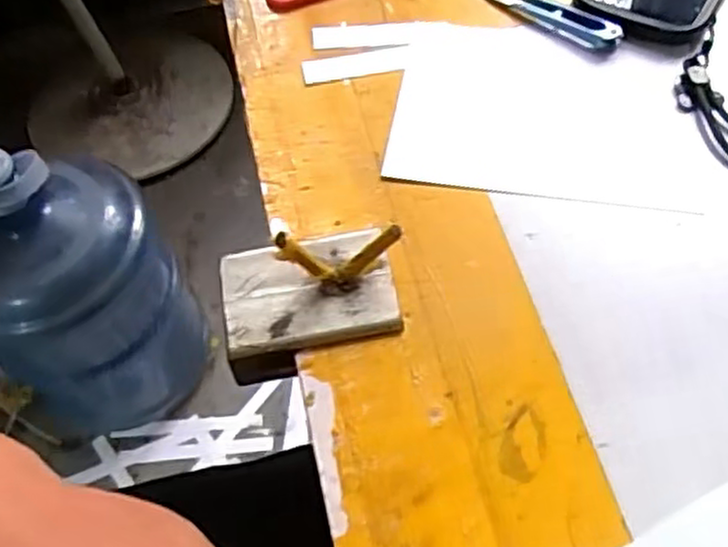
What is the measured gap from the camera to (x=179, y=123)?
1.301 metres

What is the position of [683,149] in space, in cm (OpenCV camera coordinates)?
(17.2, -6.8, 38.4)

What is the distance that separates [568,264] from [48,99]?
3.960 feet

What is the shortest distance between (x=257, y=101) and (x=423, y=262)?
14.6 cm

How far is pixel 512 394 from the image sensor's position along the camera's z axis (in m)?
0.319

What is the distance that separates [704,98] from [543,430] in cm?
21.7

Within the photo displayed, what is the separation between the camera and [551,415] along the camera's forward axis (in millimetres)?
314

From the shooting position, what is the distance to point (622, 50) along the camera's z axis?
0.418 metres

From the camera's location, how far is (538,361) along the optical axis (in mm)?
326

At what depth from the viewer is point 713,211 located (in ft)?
1.191

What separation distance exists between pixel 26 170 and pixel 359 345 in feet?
1.906

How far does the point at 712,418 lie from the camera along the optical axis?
30.8cm

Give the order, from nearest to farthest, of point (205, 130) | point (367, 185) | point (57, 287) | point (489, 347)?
point (489, 347)
point (367, 185)
point (57, 287)
point (205, 130)

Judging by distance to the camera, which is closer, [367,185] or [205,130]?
[367,185]

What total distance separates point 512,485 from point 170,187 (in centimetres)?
109.6

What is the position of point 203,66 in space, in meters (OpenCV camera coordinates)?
(-0.319, -0.416, 1.415)

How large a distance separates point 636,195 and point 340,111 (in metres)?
0.167

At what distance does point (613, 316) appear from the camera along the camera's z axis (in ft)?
1.112

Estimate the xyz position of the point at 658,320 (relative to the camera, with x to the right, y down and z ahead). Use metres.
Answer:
(0.136, 0.021, 0.336)

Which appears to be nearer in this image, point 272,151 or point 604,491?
point 604,491

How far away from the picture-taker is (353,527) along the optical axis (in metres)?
0.295

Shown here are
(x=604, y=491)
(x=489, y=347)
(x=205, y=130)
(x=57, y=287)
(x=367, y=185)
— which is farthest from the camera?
(x=205, y=130)

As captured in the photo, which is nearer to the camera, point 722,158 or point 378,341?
point 378,341
